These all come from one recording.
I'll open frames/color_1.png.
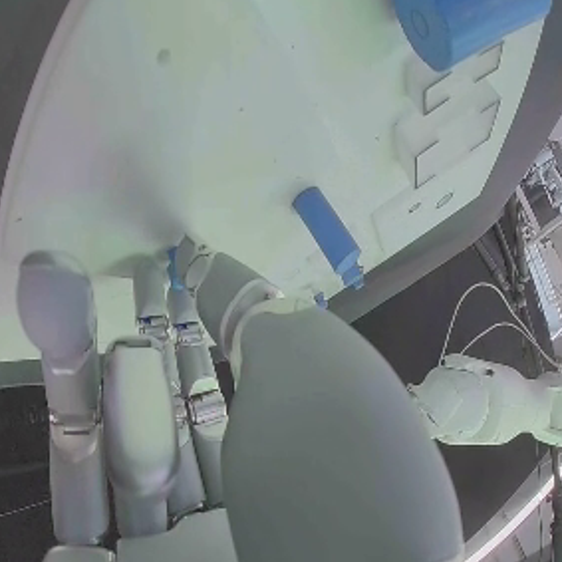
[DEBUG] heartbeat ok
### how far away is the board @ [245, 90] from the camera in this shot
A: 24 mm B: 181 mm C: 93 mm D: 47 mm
C

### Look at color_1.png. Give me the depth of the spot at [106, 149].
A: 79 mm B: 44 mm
A

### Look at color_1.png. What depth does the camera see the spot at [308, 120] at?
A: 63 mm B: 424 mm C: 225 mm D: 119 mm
D

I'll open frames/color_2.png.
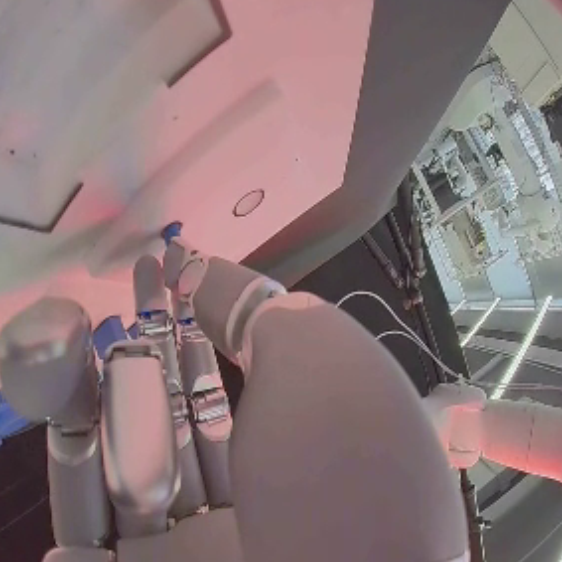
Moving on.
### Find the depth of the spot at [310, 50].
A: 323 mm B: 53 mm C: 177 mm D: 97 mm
D

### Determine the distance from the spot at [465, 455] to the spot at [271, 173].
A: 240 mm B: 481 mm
B

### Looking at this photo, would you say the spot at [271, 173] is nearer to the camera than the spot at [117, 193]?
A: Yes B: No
B

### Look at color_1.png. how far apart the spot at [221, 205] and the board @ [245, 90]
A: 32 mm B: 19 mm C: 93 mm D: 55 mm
D

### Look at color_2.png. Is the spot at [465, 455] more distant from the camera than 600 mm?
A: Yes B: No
B

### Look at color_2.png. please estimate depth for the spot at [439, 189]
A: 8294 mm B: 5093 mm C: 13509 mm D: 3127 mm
D

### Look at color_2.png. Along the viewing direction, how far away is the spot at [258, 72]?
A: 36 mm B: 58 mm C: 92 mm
C

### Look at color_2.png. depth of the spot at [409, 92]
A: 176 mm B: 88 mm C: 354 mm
A

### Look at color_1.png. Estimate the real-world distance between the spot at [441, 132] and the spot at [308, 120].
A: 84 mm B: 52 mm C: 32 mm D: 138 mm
A

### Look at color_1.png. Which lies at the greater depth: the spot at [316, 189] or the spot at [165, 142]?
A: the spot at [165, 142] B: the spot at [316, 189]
B

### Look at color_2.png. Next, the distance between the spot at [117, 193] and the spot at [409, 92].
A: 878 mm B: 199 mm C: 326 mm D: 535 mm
B

